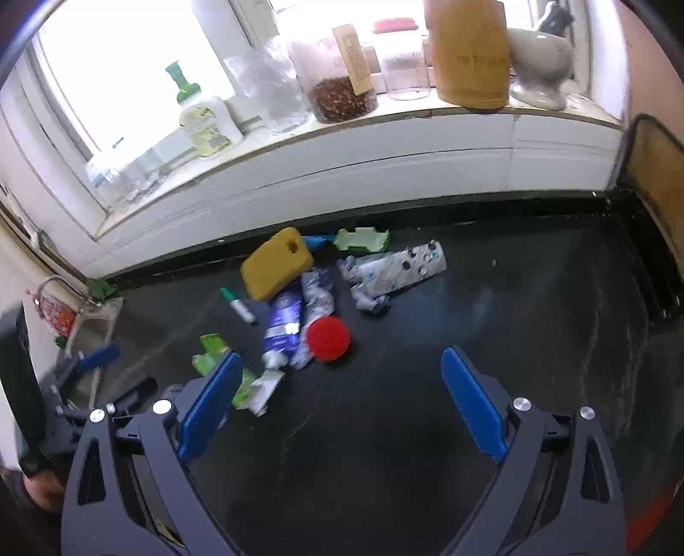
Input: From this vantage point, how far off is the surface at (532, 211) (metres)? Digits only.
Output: 0.310
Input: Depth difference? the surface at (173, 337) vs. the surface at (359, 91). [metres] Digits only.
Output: 0.160
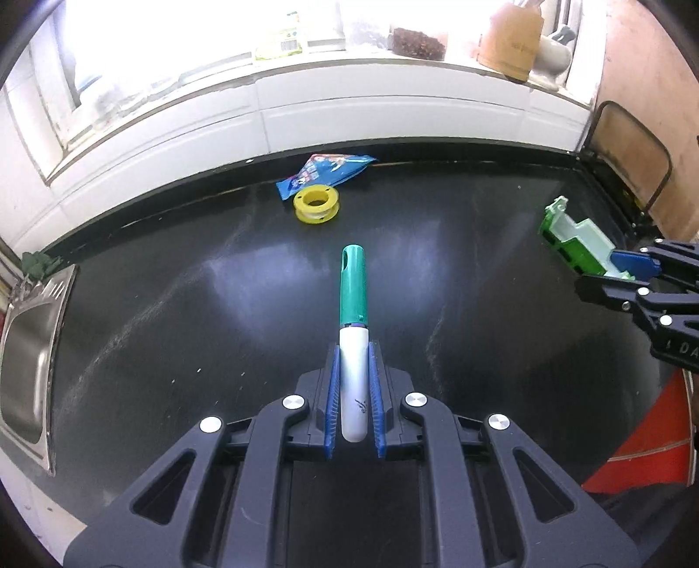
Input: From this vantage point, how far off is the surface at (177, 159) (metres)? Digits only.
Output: 0.306
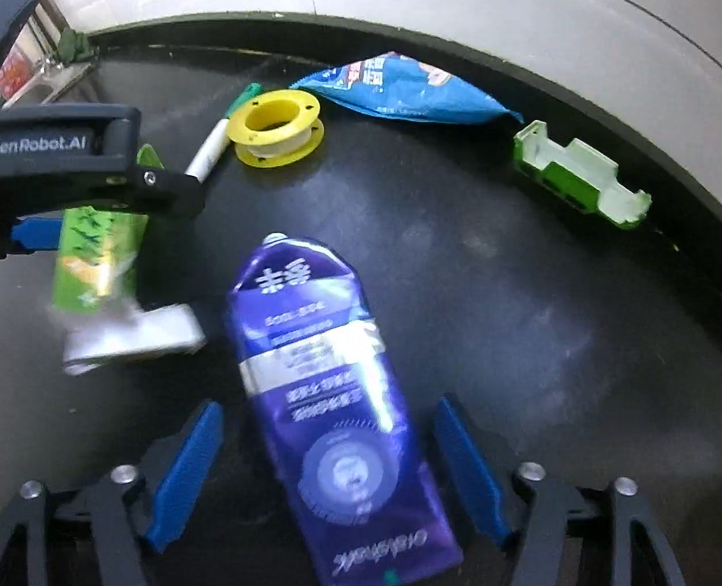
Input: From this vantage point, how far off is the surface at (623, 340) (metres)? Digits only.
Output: 0.126
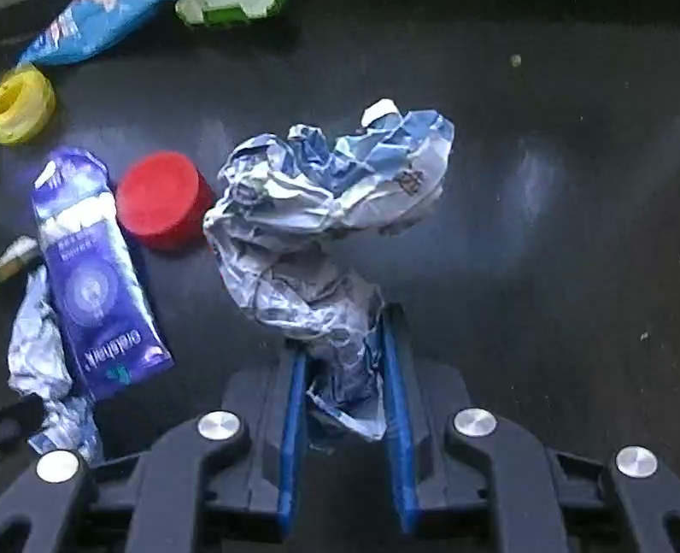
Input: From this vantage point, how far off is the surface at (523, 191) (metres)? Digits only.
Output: 0.244
